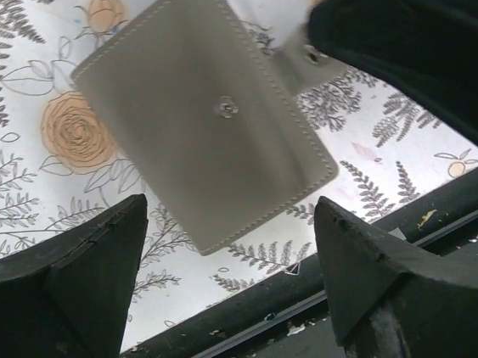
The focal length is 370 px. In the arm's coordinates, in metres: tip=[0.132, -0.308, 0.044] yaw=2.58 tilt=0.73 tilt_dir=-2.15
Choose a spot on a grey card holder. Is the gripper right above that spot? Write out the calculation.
Grey card holder: at (180, 84)
Spot straight below the gripper: (228, 196)
Error right in the image ≈ -0.020 m
Error up in the image ≈ 0.048 m
Image right, in the arm's axes = (cos(yaw), sin(yaw)) = (cos(2.58), sin(2.58)) = (-0.846, 0.533)
Image up, in the arm's axes = (-sin(yaw), cos(yaw)) = (-0.533, -0.846)
Move = error right · image right + error up · image up = -0.020 · (-0.846, 0.533) + 0.048 · (-0.533, -0.846) = (-0.009, -0.051) m
Target = tip + move = (0.132, -0.308) + (-0.009, -0.051) = (0.123, -0.359) m
Length of the move = √((-0.009)² + (-0.051)²) = 0.052 m
Lined up (within 0.02 m)? 0.052 ≥ 0.02, so no
